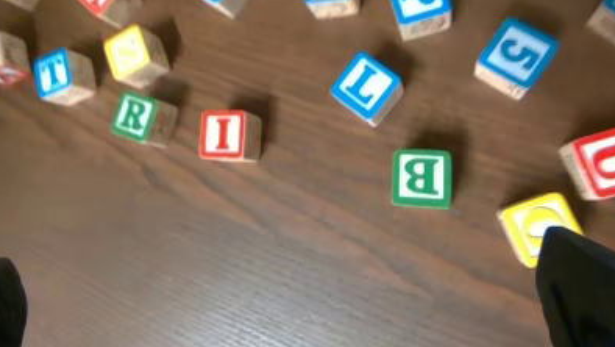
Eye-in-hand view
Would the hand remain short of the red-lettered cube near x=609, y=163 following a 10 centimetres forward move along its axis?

yes

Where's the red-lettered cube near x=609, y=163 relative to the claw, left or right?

right

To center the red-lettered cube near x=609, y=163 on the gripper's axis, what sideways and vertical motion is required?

right 16.8 centimetres / down 5.9 centimetres

